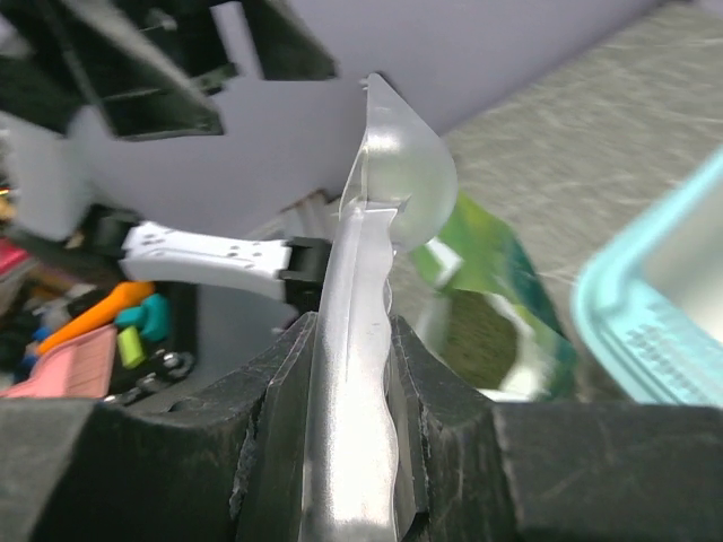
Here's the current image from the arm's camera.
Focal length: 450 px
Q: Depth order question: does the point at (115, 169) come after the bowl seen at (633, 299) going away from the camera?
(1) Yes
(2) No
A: (1) Yes
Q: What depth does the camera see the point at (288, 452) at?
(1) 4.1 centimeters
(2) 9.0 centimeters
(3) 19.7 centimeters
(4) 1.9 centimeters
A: (2) 9.0 centimeters
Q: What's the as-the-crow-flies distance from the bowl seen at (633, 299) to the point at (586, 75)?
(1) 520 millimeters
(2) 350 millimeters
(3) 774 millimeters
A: (1) 520 millimeters
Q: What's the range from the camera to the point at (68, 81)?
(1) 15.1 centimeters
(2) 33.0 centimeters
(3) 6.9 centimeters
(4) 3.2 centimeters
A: (2) 33.0 centimeters
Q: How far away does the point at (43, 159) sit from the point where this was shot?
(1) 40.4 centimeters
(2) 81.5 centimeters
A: (1) 40.4 centimeters
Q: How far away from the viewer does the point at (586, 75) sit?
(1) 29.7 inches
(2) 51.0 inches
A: (1) 29.7 inches
